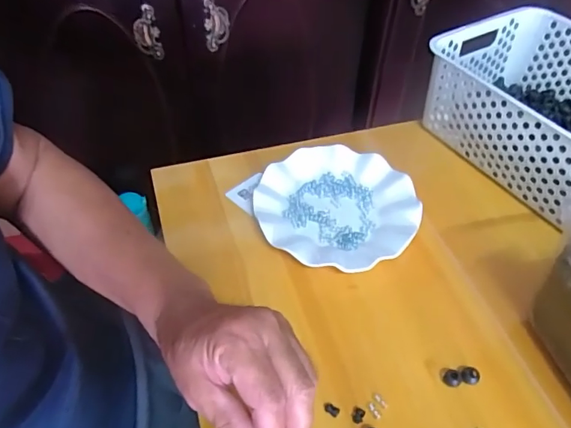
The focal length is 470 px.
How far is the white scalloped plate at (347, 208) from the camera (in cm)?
54.6
